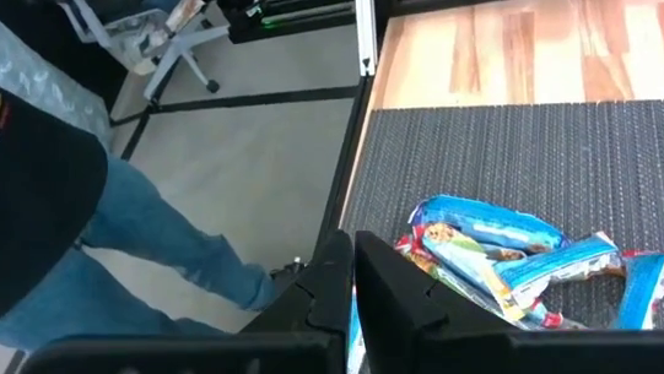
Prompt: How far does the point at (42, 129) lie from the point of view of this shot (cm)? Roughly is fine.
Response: 60cm.

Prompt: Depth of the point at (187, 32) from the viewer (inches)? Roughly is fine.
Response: Looks like 88in.

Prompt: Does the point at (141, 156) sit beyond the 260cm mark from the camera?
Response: No

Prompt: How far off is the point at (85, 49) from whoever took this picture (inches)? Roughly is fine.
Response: That's 87in.

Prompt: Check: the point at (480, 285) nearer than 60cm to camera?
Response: Yes

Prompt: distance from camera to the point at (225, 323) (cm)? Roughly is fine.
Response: Roughly 134cm from the viewpoint.

